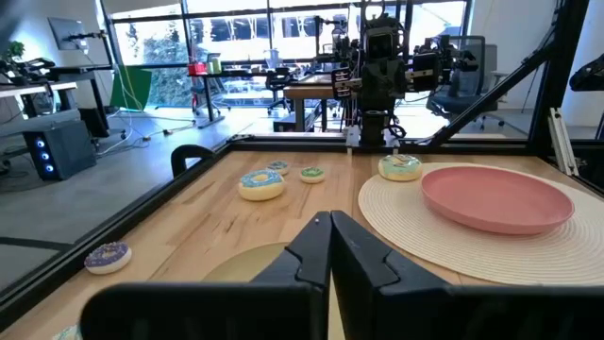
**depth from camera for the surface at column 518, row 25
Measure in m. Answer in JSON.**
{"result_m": 3.57}

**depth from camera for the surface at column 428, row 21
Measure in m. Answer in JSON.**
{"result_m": 3.75}

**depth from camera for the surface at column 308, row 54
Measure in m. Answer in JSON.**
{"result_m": 4.17}

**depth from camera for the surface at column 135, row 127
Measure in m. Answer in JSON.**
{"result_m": 4.54}

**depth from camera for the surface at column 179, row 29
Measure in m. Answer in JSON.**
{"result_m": 4.42}

